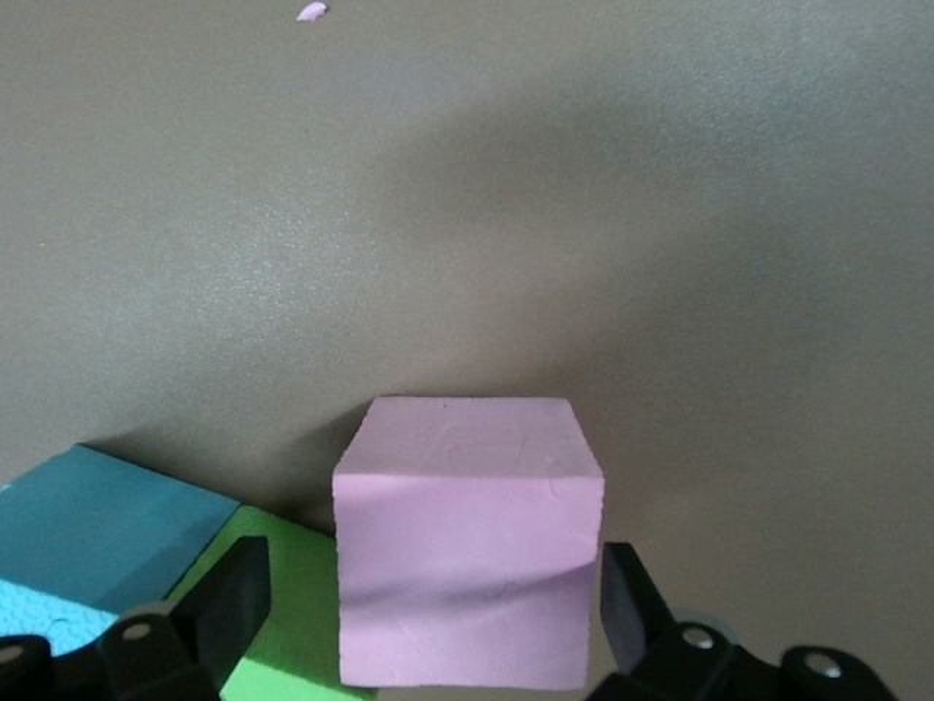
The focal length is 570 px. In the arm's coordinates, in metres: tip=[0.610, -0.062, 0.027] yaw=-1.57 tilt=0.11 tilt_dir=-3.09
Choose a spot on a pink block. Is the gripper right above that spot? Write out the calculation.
Pink block: pixel (467, 561)
Where the gripper would land: (436, 570)
Gap right in the image ≈ 0.010 m
Gap up in the image ≈ 0.018 m
Image right, in the arm's axes = (cos(yaw), sin(yaw)) = (cos(-1.57), sin(-1.57)) = (0.001, -1.000)
Image up, in the arm's axes = (-sin(yaw), cos(yaw)) = (1.000, 0.001)
Move = gap right * image right + gap up * image up = 0.010 * (0.001, -1.000) + 0.018 * (1.000, 0.001) = (0.018, -0.010) m
Goal = tip + move = (0.610, -0.062) + (0.018, -0.010) = (0.628, -0.072) m
Length of the move = sqrt(0.018^2 + (-0.010)^2) = 0.021 m
Lined up (within 0.02 m)? 0.021 >= 0.02, so no
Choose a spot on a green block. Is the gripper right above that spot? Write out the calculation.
Green block: pixel (292, 627)
Where the gripper would land: (436, 570)
Gap right in the image ≈ -0.040 m
Gap up in the image ≈ -0.010 m
Image right, in the arm's axes = (cos(yaw), sin(yaw)) = (cos(-1.57), sin(-1.57)) = (0.001, -1.000)
Image up, in the arm's axes = (-sin(yaw), cos(yaw)) = (1.000, 0.001)
Move = gap right * image right + gap up * image up = -0.040 * (0.001, -1.000) + (-0.010) * (1.000, 0.001) = (-0.010, 0.040) m
Goal = tip + move = (0.610, -0.062) + (-0.010, 0.040) = (0.600, -0.022) m
Length of the move = sqrt((-0.010)^2 + 0.040^2) = 0.041 m
Lined up (within 0.02 m)? 0.041 >= 0.02, so no
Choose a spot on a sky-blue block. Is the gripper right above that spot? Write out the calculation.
Sky-blue block: pixel (89, 533)
Where the gripper would land: (436, 570)
Gap right in the image ≈ -0.096 m
Gap up in the image ≈ 0.016 m
Image right, in the arm's axes = (cos(yaw), sin(yaw)) = (cos(-1.57), sin(-1.57)) = (0.001, -1.000)
Image up, in the arm's axes = (-sin(yaw), cos(yaw)) = (1.000, 0.001)
Move = gap right * image right + gap up * image up = -0.096 * (0.001, -1.000) + 0.016 * (1.000, 0.001) = (0.016, 0.096) m
Goal = tip + move = (0.610, -0.062) + (0.016, 0.096) = (0.626, 0.034) m
Length of the move = sqrt(0.016^2 + 0.096^2) = 0.097 m
Lined up (within 0.02 m)? 0.097 >= 0.02, so no
